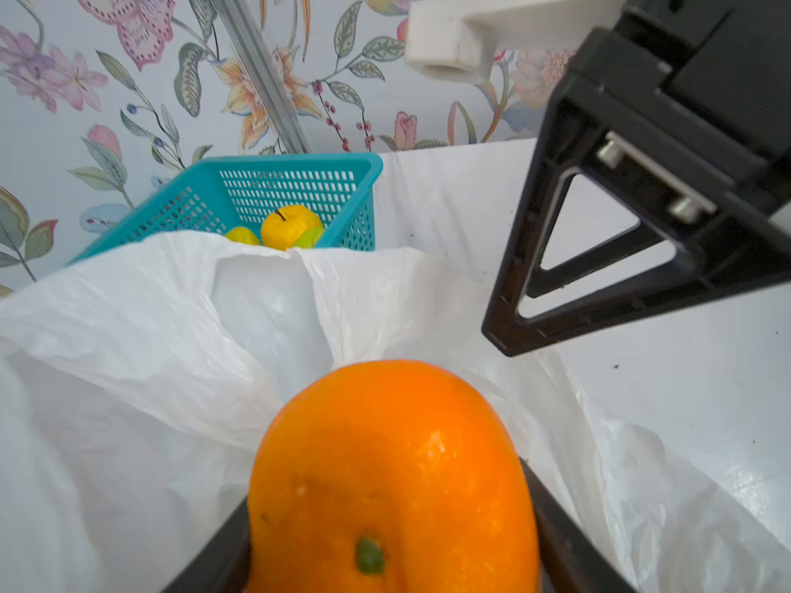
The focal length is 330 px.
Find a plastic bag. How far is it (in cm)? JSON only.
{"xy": [112, 388], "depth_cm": 12.6}
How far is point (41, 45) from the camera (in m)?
0.381
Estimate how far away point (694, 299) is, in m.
0.084
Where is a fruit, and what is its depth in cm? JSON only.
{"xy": [389, 492], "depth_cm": 6.2}
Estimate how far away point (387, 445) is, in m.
0.065
